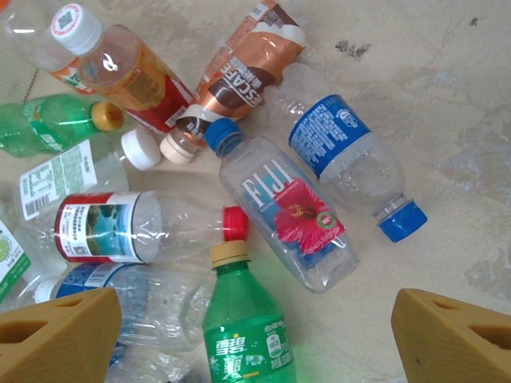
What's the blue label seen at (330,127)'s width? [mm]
About 51mm across.
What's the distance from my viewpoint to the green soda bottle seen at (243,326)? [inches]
It's about 8.3in away.
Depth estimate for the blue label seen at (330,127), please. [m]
Around 0.227m.
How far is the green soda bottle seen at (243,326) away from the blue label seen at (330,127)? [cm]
It's about 15.2cm.
